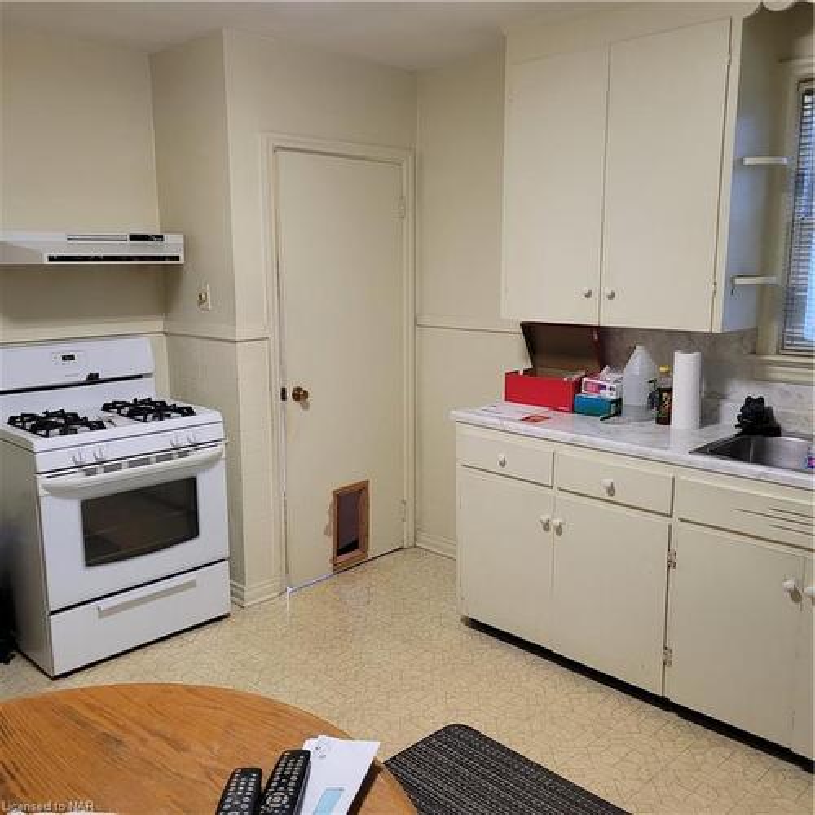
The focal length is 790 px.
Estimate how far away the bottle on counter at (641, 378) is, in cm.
299.6
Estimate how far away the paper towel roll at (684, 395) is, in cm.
283.0
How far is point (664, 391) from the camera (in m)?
2.91
